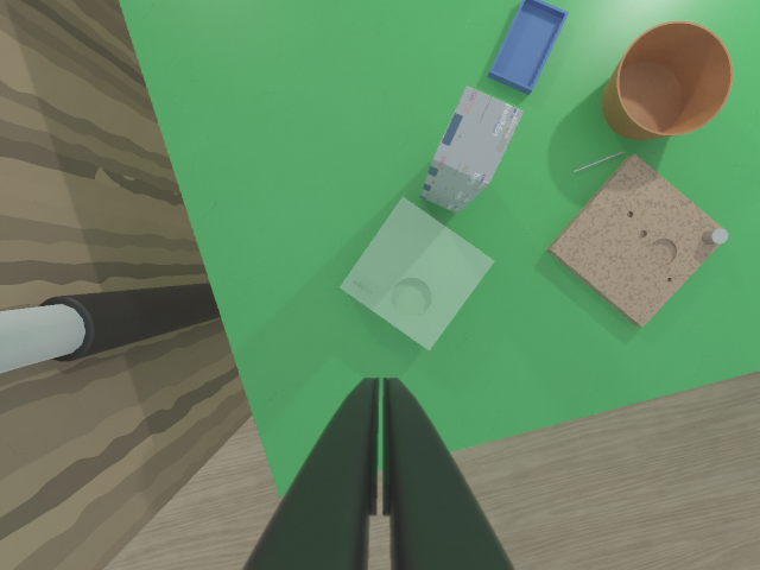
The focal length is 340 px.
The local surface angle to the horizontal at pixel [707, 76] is 75°.
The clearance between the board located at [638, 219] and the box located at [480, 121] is 4.9 inches.
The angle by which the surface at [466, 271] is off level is 0°.
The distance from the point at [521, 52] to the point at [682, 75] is 7.6 inches.
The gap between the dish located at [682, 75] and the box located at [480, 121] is 6.0 inches.
